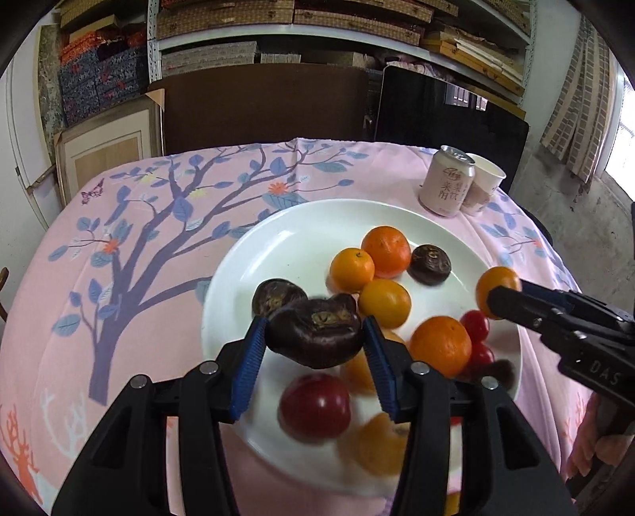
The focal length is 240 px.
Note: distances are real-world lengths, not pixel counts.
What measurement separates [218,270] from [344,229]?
13.0 cm

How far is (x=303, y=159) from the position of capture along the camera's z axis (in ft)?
1.192

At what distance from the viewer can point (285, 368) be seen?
15.3cm

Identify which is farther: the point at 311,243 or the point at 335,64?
the point at 335,64

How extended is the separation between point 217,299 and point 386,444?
13.6 cm

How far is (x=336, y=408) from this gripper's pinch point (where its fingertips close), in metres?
0.047

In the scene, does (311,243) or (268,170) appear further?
(268,170)

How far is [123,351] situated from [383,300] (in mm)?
211

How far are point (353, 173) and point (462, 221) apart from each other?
18.1 centimetres

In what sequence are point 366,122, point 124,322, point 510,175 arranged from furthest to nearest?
point 510,175 → point 366,122 → point 124,322

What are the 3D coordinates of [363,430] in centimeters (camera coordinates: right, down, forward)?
(2.8, 9.3, 11.0)

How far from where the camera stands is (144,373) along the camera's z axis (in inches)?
5.44

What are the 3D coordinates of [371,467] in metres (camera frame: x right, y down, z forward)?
(0.030, 0.107, 0.091)

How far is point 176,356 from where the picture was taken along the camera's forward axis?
6.01 inches

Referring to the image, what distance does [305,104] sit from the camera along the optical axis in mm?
816

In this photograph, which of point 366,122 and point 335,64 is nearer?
point 335,64

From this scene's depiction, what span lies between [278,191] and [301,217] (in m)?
0.095

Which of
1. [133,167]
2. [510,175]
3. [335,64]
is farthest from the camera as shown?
[510,175]

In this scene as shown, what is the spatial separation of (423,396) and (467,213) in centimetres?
35.4

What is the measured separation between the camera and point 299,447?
4.26 inches

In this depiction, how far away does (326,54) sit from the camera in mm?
761

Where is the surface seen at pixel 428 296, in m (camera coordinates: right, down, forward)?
(0.106, 0.032, 0.207)

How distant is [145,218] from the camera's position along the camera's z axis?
0.811 feet

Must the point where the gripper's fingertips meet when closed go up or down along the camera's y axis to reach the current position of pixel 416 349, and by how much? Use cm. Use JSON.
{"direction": "down", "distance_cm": 2.2}

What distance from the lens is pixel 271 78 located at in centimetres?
72.2

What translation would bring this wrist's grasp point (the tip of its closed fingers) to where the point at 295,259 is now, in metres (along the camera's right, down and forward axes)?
(-0.016, -0.037, 0.082)

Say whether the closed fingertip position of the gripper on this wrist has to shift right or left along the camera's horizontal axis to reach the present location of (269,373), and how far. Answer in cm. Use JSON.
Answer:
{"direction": "left", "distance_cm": 3.0}
